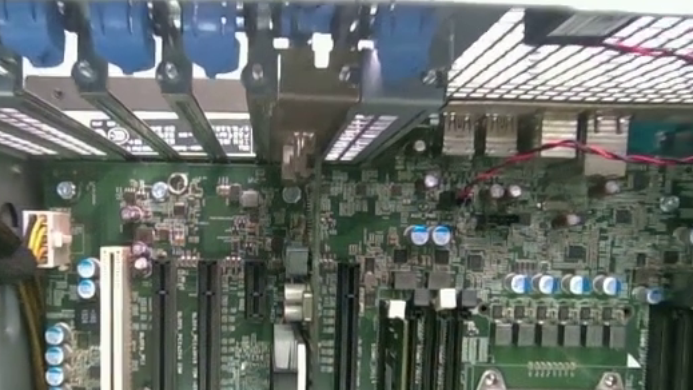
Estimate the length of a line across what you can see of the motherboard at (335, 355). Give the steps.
True span ≈ 27.4 cm
Endpoints: (50, 389), (651, 319)
Span in pixels = √((651 - 50)² + (389 - 319)²) = 605 px
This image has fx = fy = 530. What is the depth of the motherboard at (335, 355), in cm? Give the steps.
Depth = focal length × true span / span in pixels = 530 × 27.4 / 605 = 24.0 cm
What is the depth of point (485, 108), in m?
0.21
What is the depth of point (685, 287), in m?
0.23
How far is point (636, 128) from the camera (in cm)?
22.2
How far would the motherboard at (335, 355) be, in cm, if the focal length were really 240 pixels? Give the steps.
Depth = focal length × true span / span in pixels = 240 × 27.4 / 605 = 10.9 cm
